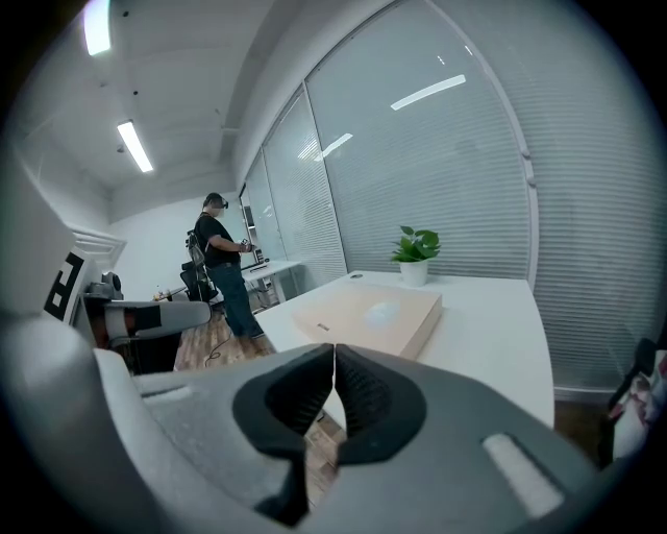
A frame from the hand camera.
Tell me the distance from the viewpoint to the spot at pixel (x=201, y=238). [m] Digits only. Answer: 1.302
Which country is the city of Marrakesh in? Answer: Marrakesh is in Morocco.
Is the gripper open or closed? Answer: Closed, or nearly closed.
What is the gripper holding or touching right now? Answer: The gripper isn't holding anything; its black fingertips are just meeting each other.
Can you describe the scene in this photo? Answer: This is a bright office-like room with a long wall of glass panels and blinds. A white table in front holds a pale, flat box and a leafy green plant. Farther back, a person in a dark T-shirt and a headset stands near another white table.
